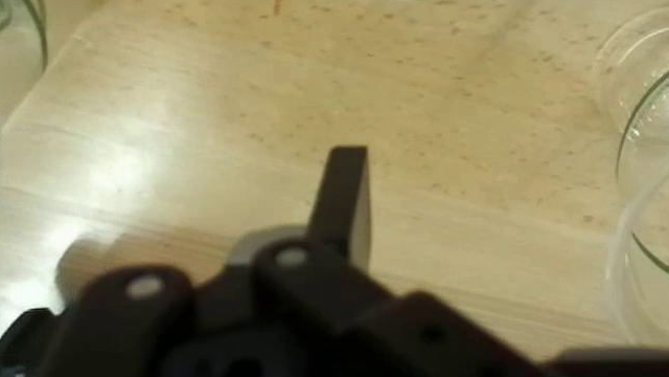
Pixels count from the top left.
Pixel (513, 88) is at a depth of 11.1 in.
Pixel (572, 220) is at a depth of 12.1 in.
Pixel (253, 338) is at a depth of 4.2 in.
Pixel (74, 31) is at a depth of 11.4 in.
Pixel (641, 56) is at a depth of 10.5 in.
